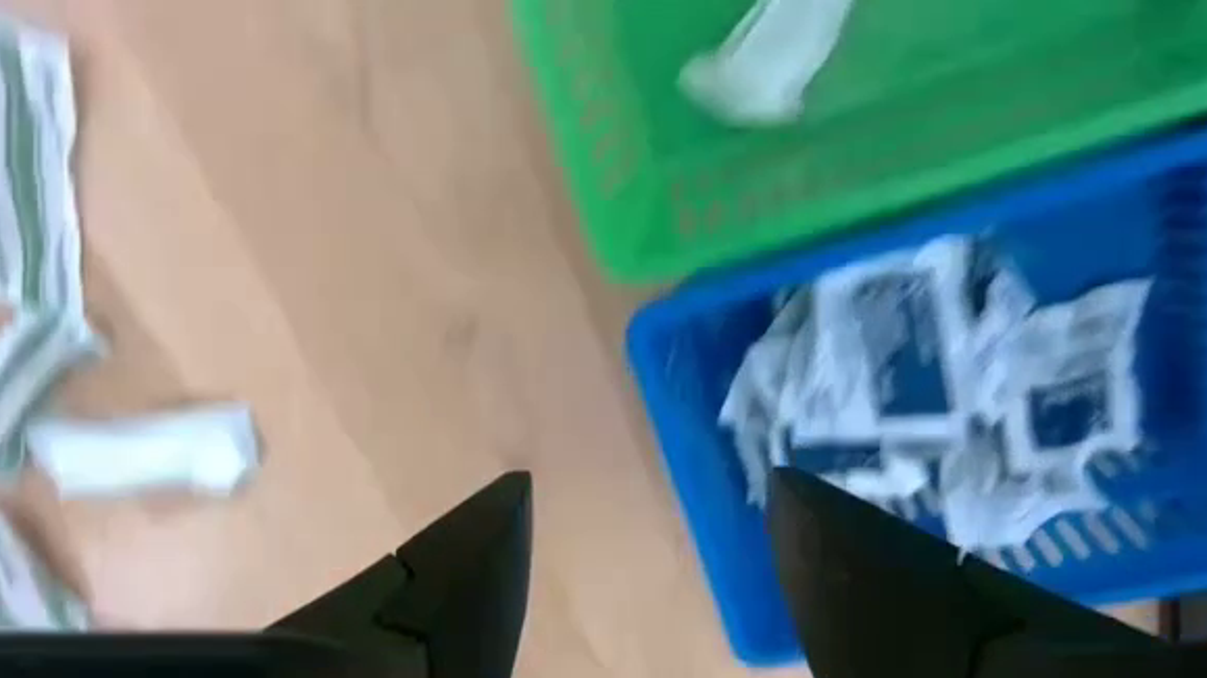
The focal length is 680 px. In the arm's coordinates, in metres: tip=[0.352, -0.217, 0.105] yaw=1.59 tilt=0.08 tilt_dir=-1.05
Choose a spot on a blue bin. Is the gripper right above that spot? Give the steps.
Blue bin: at (1174, 376)
Going straight down, the gripper lands at: (642, 381)
Error right in the picture ≈ 0.154 m
Error up in the picture ≈ -0.014 m
Picture right, in the arm's axes = (cos(yaw), sin(yaw)) = (cos(1.59), sin(1.59)) = (-0.019, 1.000)
Picture up, in the arm's axes = (-sin(yaw), cos(yaw)) = (-1.000, -0.019)
Move = error right · picture right + error up · picture up = 0.154 · (-0.019, 1.000) + (-0.014) · (-1.000, -0.019) = (0.011, 0.154) m
Target = tip + move = (0.352, -0.217) + (0.011, 0.154) = (0.363, -0.063) m
Length of the move = √(0.011² + 0.154²) = 0.154 m
Lined up (within 0.02 m)? 0.154 ≥ 0.02, so no
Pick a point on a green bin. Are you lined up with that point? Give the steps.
Green bin: at (830, 147)
Going straight down, the gripper lands at: (642, 381)
Error right in the picture ≈ 0.044 m
Error up in the picture ≈ 0.048 m
Picture right, in the arm's axes = (cos(yaw), sin(yaw)) = (cos(1.59), sin(1.59)) = (-0.019, 1.000)
Picture up, in the arm's axes = (-sin(yaw), cos(yaw)) = (-1.000, -0.019)
Move = error right · picture right + error up · picture up = 0.044 · (-0.019, 1.000) + 0.048 · (-1.000, -0.019) = (-0.049, 0.043) m
Target = tip + move = (0.352, -0.217) + (-0.049, 0.043) = (0.303, -0.174) m
Length of the move = √((-0.049)² + 0.043²) = 0.065 m
Lined up (within 0.02 m)? 0.065 ≥ 0.02, so no
